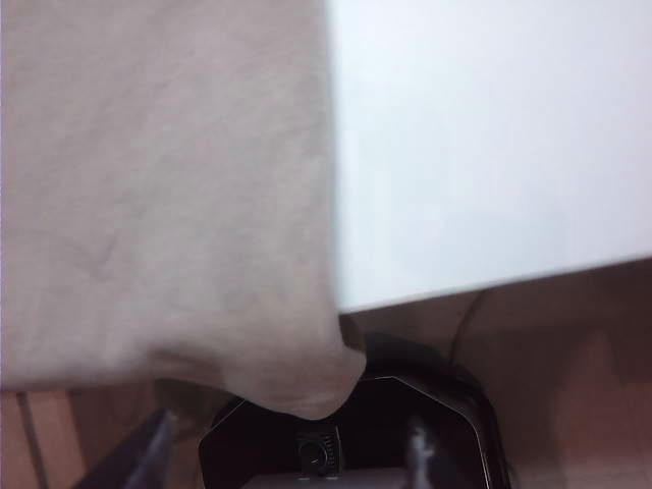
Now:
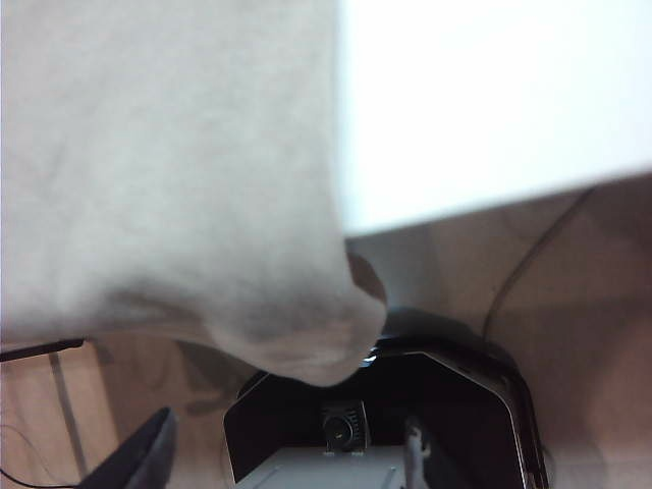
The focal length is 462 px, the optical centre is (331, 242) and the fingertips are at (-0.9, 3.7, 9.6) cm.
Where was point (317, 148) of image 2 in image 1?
[322, 256]
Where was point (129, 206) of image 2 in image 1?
[173, 289]
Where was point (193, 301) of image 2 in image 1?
[219, 358]
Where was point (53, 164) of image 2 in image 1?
[105, 251]
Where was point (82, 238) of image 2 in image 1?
[129, 310]
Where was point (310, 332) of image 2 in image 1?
[308, 379]
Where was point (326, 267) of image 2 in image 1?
[325, 335]
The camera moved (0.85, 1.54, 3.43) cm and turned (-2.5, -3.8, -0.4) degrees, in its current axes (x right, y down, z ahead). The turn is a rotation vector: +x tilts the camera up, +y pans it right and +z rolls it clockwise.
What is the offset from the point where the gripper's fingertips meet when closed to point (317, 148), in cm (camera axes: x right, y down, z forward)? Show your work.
Same point in image 1: (322, 256)
Lens distortion: small
Corrected for the turn = (322, 256) rotated by (2.5, 3.8, 0.4) degrees = (353, 236)
Parallax in y = 236 - 148 = 88 px
Pixels from centre = 236 - 242 = -6 px
Depth = (focal length * move down - pixels from centre * move ahead) / parallax = (462 * 1.54 - (-6) * 3.43) / 88 = (711.48 - (-20.58)) / 88 = 732.06 / 88 = 8.3 cm
Right of the camera = (x - centre x) * depth / focal length = (317 - 331) * 8.3 / 462 = -0.3 cm
Down from the camera = (y - centre y) * depth / focal length = (148 - 242) * 8.3 / 462 = -1.7 cm
Offset = (right, down, depth) - fingertips = (-0.3, -1.7, 8.3) - (-0.9, 3.7, 9.6) = (0.6, -5.4, -1.3) cm
Between the fingers? no
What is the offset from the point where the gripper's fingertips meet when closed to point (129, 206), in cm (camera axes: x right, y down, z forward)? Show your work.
Same point in image 1: (173, 289)
Lens distortion: small
Corrected for the turn = (173, 289) rotated by (2.5, 3.8, 0.4) degrees = (207, 267)
Parallax in x = 207 - 129 = 78 px
Pixels from centre = 207 - 331 = -124 px
Depth = (focal length * move right - pixels from centre * move ahead) / parallax = (462 * 0.85 - (-124) * 3.43) / 78 = (392.7 - (-425.32)) / 78 = 818.02 / 78 = 10.5 cm
Right of the camera = (x - centre x) * depth / focal length = (129 - 331) * 10.5 / 462 = -4.6 cm
Down from the camera = (y - centre y) * depth / focal length = (206 - 242) * 10.5 / 462 = -0.8 cm
Offset = (right, down, depth) - fingertips = (-4.6, -0.8, 10.5) - (-0.9, 3.7, 9.6) = (-3.7, -4.5, 0.9) cm
Between the fingers? no
